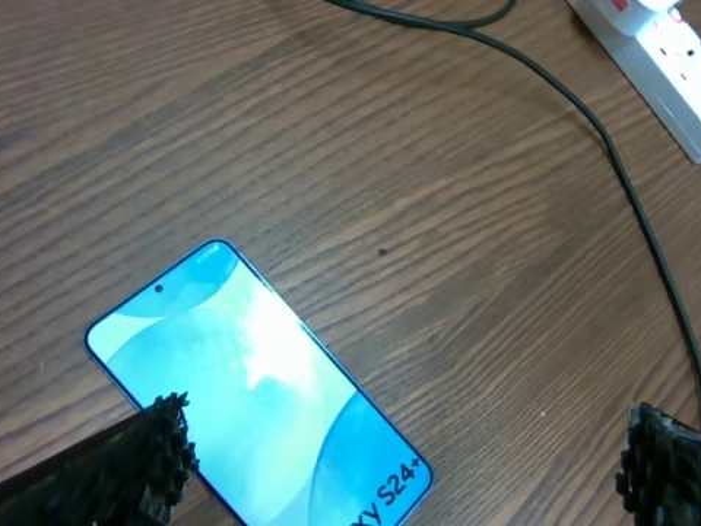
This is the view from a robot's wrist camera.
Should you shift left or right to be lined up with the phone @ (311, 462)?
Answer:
Left, no doubt.
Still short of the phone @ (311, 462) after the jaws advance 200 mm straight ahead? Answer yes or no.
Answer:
no
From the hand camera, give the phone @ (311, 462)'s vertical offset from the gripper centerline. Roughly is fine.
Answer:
102 mm down relative to the gripper axis.
